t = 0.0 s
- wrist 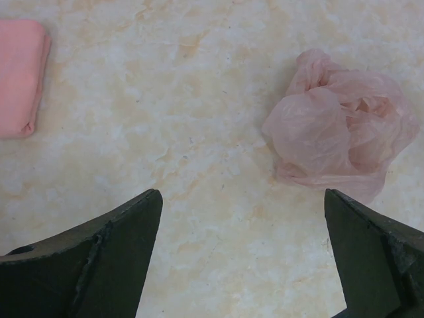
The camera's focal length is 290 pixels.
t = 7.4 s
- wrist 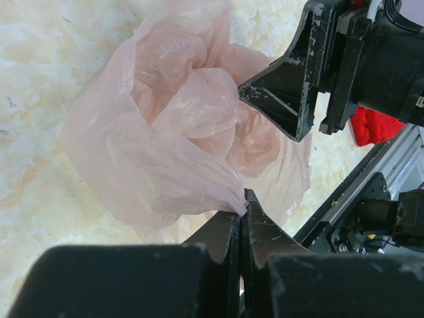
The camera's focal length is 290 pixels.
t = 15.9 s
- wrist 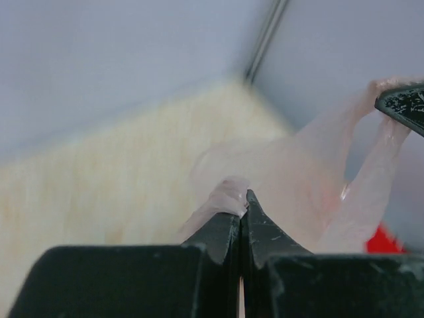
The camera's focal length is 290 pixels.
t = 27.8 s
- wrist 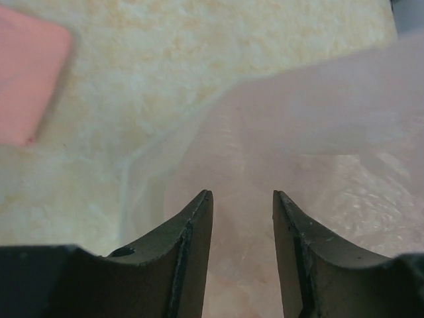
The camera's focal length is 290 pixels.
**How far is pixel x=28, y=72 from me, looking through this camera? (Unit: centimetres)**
Estimated at 37.5 cm.

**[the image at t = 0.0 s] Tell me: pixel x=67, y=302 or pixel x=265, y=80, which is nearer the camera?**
Pixel x=67, y=302.

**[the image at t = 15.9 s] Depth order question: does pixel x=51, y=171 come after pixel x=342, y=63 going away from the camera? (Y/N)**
N

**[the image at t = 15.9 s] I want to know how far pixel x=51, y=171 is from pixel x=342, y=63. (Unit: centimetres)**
I get 69.8 cm.

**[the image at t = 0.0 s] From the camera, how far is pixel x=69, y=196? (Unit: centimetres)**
Estimated at 40.9 cm.

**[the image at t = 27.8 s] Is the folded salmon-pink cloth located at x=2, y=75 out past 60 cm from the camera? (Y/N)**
N

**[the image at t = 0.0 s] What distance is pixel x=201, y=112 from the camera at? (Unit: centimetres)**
The camera is 43.3 cm from pixel x=201, y=112.

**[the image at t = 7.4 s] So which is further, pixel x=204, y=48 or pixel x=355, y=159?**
Pixel x=355, y=159 is further.

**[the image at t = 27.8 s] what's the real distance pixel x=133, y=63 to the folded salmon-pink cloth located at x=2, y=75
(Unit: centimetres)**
It comes to 16.0 cm.

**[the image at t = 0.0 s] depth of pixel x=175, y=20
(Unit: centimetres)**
45.9 cm from the camera.

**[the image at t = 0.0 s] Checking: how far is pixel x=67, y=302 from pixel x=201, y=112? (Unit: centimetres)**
37.3 cm or so.

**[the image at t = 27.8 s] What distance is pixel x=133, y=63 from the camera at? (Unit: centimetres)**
It's roughly 44.8 cm from the lens.

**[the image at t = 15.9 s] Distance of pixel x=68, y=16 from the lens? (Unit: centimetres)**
The camera is 47.2 cm from pixel x=68, y=16.

